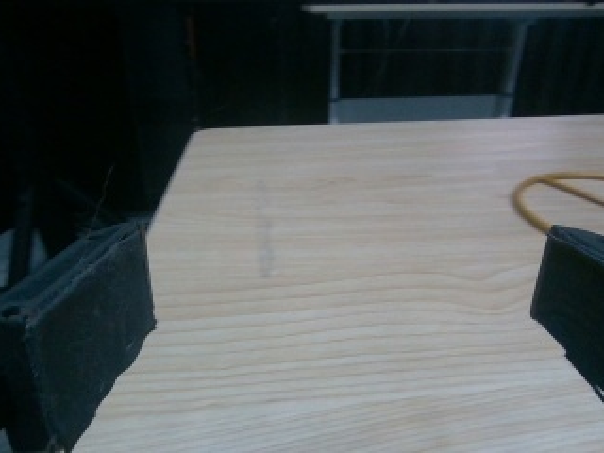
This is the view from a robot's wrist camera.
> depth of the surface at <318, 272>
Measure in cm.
Roughly 23.6 centimeters.
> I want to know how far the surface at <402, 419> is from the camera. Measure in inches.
5.9 inches.
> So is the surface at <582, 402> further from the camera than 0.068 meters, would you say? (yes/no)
Yes
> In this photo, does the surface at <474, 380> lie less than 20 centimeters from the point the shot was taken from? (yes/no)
Yes
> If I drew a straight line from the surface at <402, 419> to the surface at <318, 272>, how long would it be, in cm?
approx 10.1 centimeters
